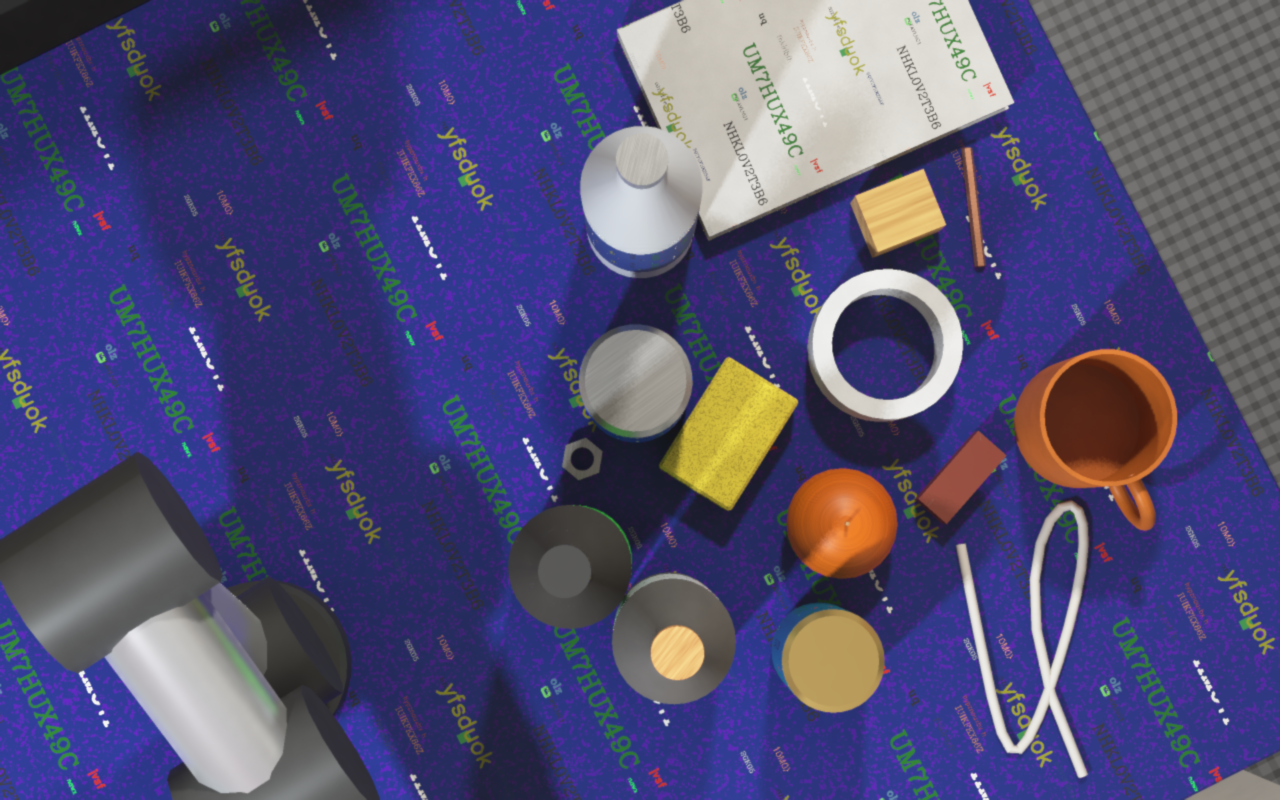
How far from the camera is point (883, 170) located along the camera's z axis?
5.384 feet

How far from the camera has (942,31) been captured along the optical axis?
1.621 metres

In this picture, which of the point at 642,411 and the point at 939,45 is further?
the point at 939,45

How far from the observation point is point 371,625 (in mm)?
1625

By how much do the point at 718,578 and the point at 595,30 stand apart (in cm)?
39.3

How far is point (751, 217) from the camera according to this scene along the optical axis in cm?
161.5

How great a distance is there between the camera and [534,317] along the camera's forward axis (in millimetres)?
1635

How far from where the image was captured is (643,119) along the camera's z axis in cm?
164.2

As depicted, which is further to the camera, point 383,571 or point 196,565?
point 383,571

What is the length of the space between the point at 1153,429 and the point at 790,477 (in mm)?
249

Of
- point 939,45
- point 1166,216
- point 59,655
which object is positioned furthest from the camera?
point 1166,216

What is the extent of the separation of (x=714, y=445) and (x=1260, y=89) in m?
1.014

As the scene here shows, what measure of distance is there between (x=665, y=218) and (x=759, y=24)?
25.4 centimetres

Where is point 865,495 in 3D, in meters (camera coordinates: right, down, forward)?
(0.151, 0.064, 1.567)

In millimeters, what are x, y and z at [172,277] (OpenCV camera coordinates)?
(-326, -85, 1636)

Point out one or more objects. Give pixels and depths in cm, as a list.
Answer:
- bottle [672,639]: 132.5 cm

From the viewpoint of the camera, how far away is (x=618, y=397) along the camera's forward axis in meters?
1.523

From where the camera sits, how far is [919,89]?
1.619 m
